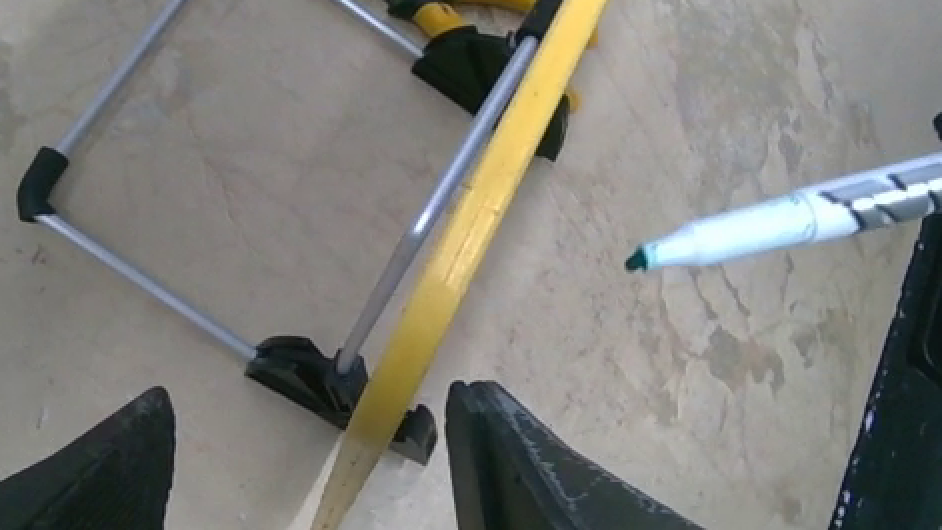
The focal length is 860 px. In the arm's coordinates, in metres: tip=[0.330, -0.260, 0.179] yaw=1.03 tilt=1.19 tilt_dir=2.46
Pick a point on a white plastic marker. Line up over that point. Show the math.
White plastic marker: pixel (891, 195)
Spot straight below the gripper: (325, 398)
Error right in the image ≈ 0.084 m
Error up in the image ≈ 0.032 m
Image right, in the arm's axes = (cos(yaw), sin(yaw)) = (cos(1.03), sin(1.03)) = (0.515, 0.857)
Image up, in the arm's axes = (-sin(yaw), cos(yaw)) = (-0.857, 0.515)
Move = error right × image right + error up × image up = 0.084 × (0.515, 0.857) + 0.032 × (-0.857, 0.515) = (0.016, 0.088) m
Target = tip + move = (0.330, -0.260) + (0.016, 0.088) = (0.346, -0.172) m
Distance to move = √(0.016² + 0.088²) = 0.089 m
Lined up already (within 0.02 m)? 0.089 ≥ 0.02, so no
